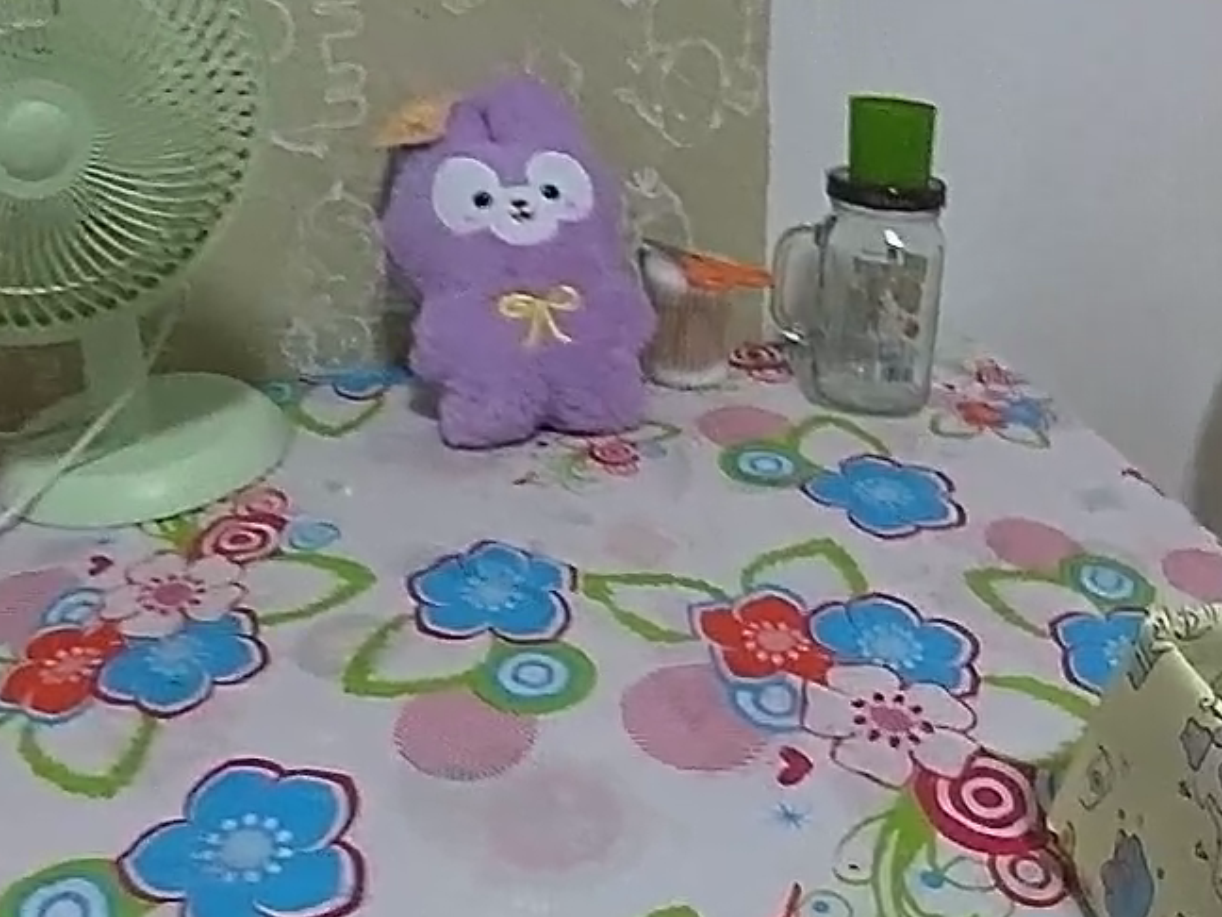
For the green desk fan to come late in a sideways sweep across the picture, which side should the sweep start on, right or left? -> Right
Counting objects from the left edge of the photo, would the green desk fan be counted before the purple plush toy? -> Yes
